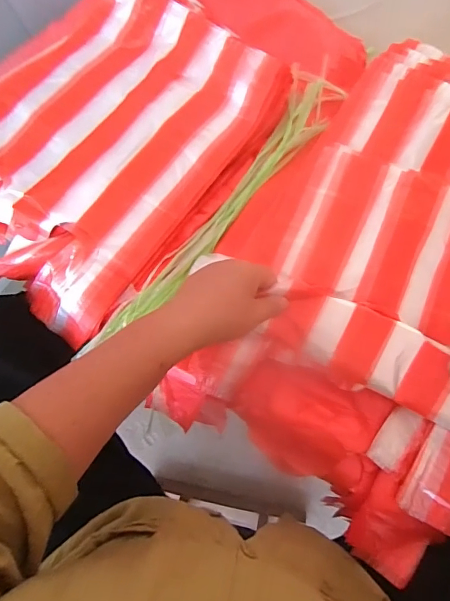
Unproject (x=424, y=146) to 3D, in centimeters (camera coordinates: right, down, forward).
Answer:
(24.1, -18.5, 46.0)

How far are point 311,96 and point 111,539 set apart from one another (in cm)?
54.2

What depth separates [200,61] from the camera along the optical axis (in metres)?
0.53

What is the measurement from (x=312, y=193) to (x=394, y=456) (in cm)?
31.1

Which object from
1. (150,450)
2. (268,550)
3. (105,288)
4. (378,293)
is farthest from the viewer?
(150,450)

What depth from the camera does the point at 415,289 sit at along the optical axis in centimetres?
45.0

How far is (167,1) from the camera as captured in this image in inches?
21.32

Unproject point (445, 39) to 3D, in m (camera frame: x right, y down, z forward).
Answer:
(0.370, -0.437, 0.626)

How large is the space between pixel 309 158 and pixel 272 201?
7.3 centimetres

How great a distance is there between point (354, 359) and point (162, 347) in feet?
0.67

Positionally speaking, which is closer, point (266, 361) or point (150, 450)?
point (266, 361)

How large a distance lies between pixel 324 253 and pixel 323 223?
0.04 meters

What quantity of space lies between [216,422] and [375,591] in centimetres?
24.6

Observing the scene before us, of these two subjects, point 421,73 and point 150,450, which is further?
point 150,450

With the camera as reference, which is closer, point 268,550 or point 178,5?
point 268,550

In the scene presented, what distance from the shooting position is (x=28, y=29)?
0.65 metres

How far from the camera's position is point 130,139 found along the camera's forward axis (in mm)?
518

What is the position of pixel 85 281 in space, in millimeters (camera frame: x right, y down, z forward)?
(-161, -25, 507)

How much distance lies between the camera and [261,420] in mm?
469

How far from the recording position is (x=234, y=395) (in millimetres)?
468

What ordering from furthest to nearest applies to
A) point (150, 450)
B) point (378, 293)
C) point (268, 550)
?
point (150, 450)
point (378, 293)
point (268, 550)

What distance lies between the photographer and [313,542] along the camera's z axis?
1.492 feet

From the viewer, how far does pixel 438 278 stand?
17.74 inches
